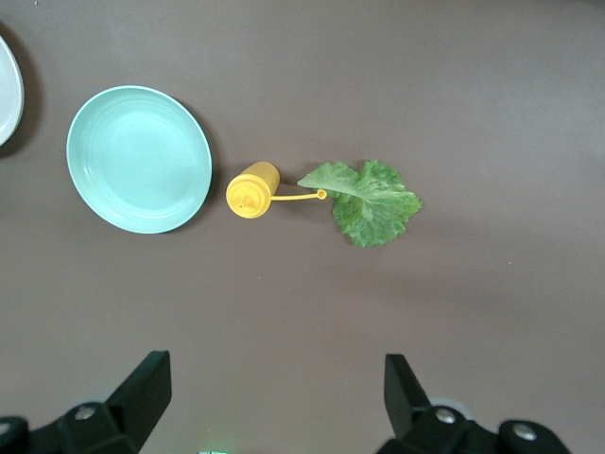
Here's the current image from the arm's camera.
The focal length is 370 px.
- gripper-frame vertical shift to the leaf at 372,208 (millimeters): up 47
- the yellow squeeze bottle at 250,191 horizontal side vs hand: left
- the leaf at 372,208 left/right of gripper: right
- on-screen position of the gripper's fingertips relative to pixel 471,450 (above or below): above
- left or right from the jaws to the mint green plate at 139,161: left
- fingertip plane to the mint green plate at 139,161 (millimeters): 367
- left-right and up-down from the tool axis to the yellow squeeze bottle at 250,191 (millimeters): left 42; up 72
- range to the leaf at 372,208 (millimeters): 510
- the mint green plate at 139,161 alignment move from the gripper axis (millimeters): left 219; up 113
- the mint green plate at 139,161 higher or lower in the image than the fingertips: higher
